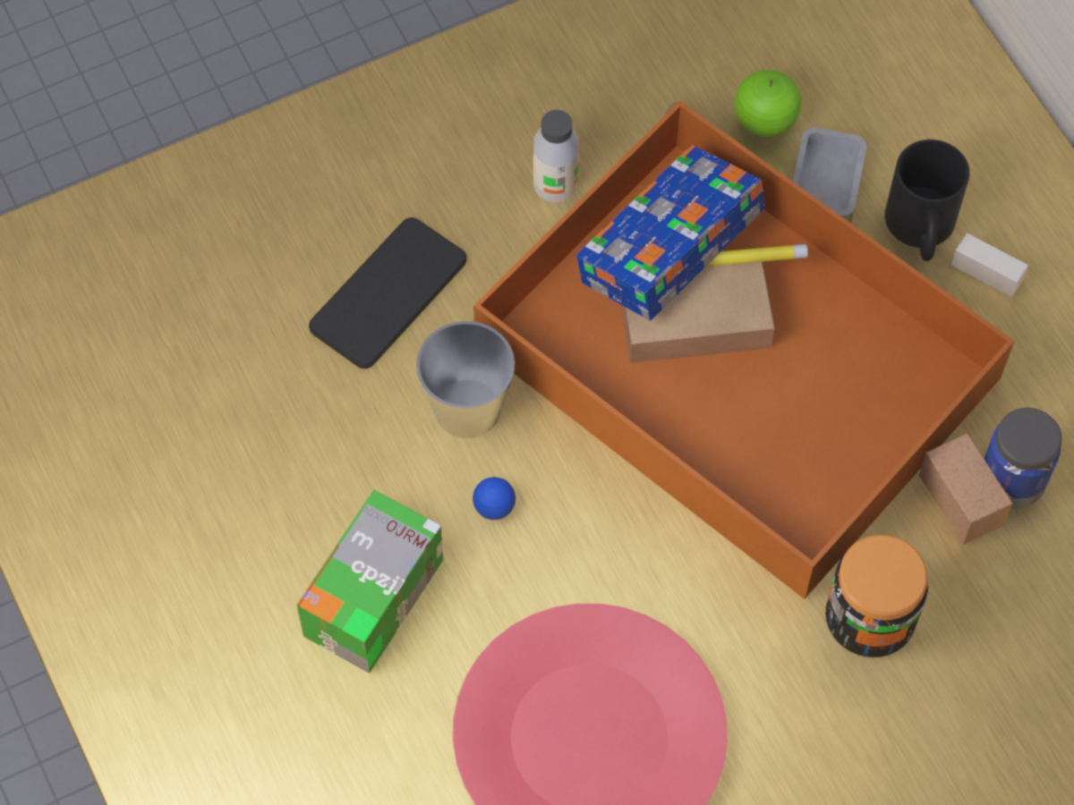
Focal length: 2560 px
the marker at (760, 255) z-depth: 241 cm.
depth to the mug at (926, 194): 251 cm.
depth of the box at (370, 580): 224 cm.
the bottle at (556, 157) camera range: 244 cm.
